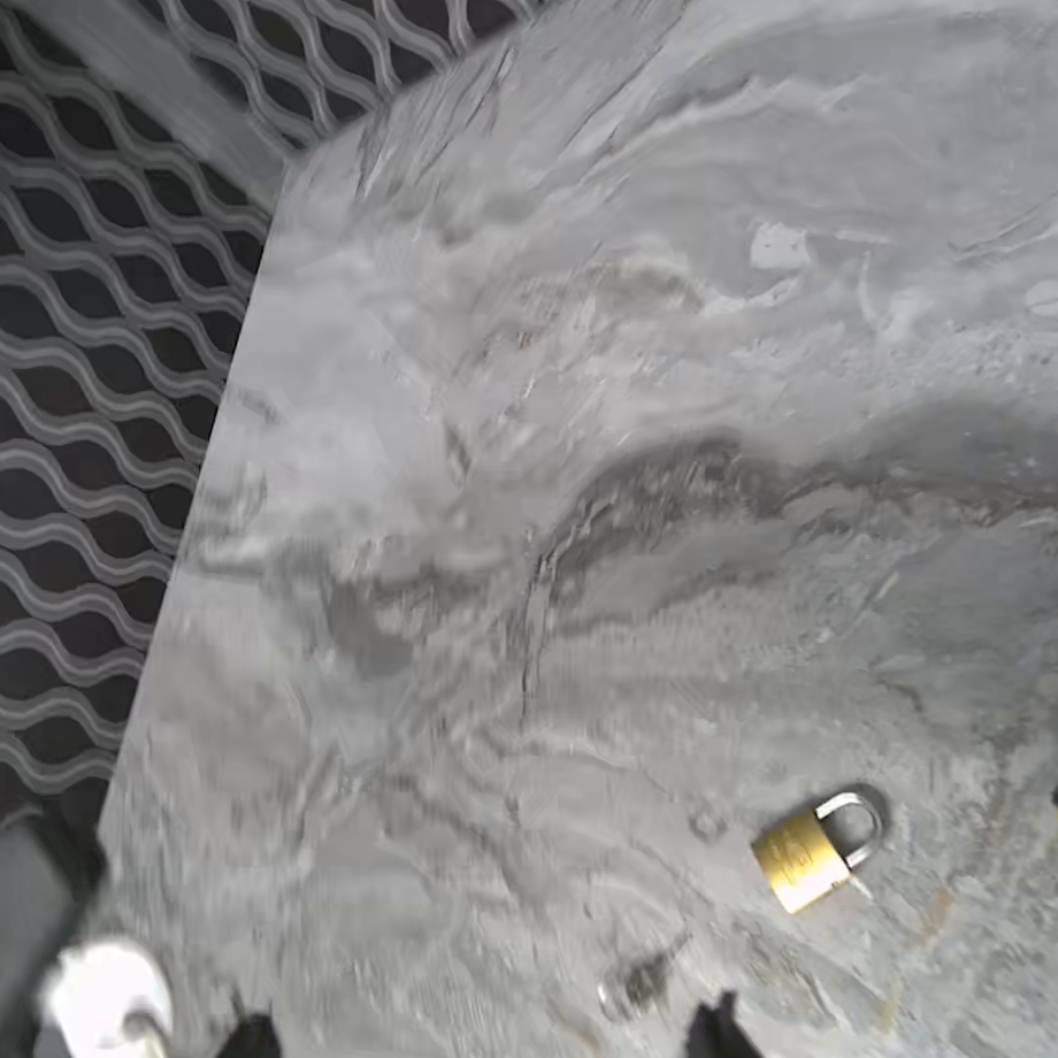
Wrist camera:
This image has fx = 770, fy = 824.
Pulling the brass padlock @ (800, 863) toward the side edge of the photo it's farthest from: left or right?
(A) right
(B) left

B

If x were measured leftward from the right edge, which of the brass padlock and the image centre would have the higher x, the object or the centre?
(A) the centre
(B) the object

A

